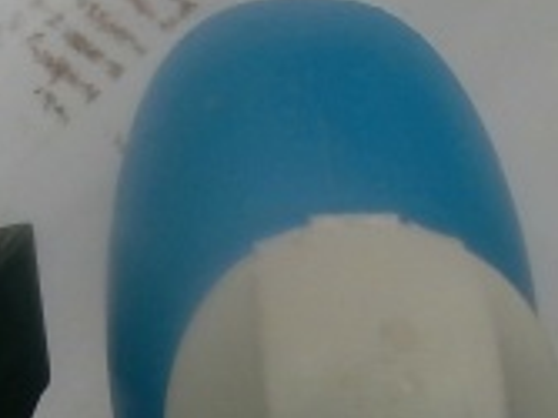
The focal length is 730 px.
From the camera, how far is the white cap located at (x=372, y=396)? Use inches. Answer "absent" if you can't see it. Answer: 2.0 inches
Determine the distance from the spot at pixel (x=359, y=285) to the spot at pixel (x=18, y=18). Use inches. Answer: 8.7 inches
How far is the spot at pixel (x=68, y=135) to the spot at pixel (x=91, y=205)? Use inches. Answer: 1.0 inches
